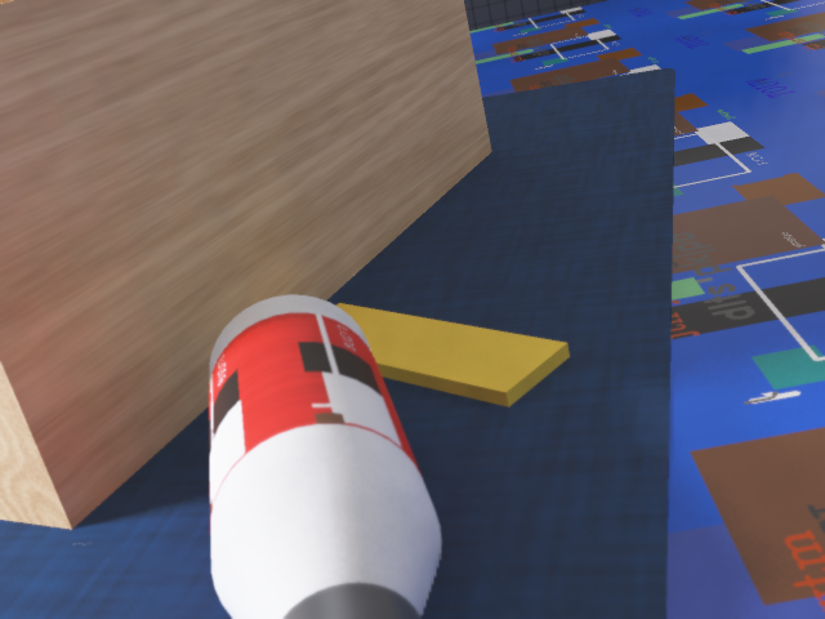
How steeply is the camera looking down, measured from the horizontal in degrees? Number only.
23
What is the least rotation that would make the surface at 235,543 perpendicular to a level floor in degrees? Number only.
36
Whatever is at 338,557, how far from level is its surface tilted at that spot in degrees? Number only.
25
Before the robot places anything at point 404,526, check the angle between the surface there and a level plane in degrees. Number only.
62
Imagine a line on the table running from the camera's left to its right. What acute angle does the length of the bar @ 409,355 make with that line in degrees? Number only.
42
